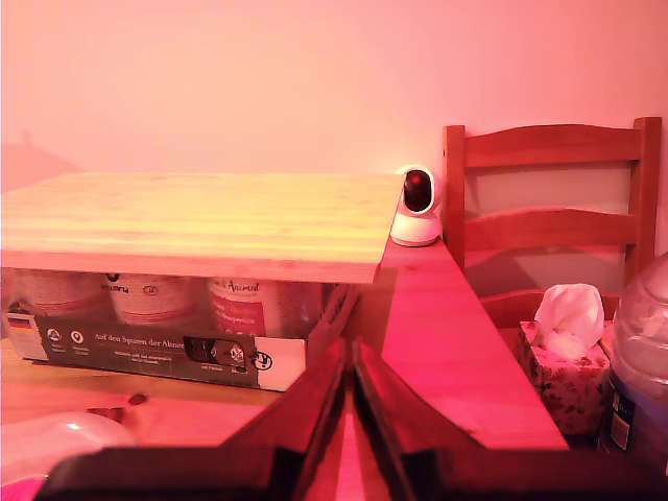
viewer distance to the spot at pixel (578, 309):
0.566 m.
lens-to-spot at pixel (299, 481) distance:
0.071 m.
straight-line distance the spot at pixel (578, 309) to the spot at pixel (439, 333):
0.200 m.
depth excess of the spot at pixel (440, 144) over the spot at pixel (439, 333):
0.281 m.
